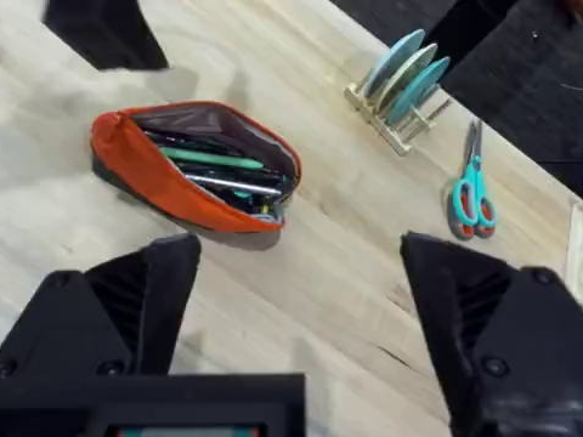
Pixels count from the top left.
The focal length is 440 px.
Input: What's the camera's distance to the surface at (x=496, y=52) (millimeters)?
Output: The surface at (x=496, y=52) sits about 2144 millimeters away.
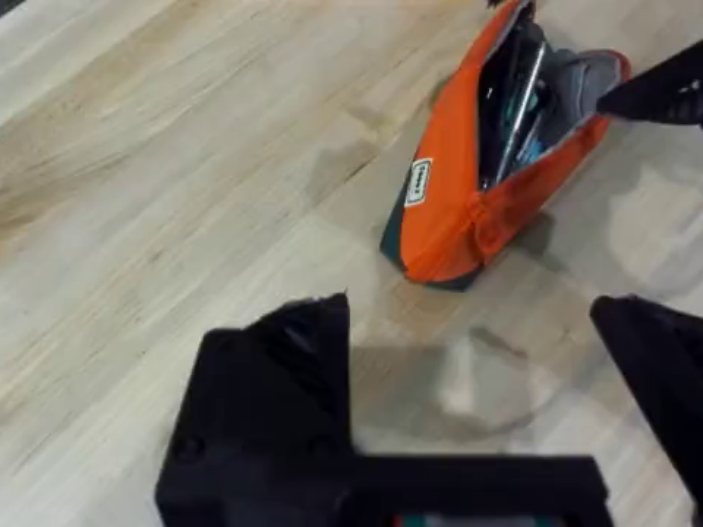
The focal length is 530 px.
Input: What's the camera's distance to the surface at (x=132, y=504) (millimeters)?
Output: The surface at (x=132, y=504) sits about 369 millimeters away.
